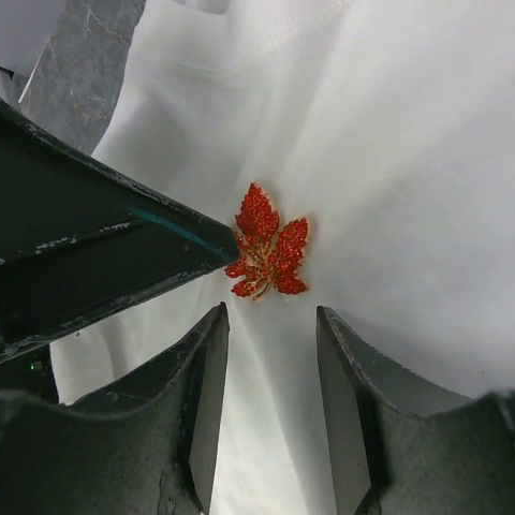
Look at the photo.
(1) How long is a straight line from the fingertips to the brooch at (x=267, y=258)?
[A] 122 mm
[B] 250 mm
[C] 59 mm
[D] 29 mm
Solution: [D]
